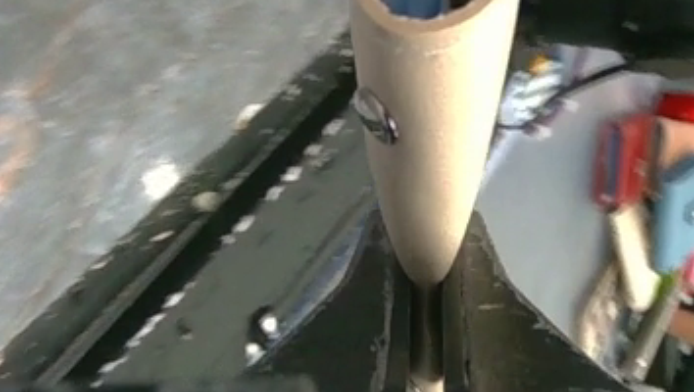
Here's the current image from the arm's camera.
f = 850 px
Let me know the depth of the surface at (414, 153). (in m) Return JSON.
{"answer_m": 0.087}
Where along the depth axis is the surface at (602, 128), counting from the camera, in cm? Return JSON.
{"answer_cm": 72.0}
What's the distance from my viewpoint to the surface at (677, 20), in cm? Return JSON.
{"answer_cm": 45.0}
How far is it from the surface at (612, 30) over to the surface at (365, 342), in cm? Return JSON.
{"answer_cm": 44.4}
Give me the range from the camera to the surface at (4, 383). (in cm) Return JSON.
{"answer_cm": 26.8}
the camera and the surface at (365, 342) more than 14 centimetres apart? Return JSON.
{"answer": false}
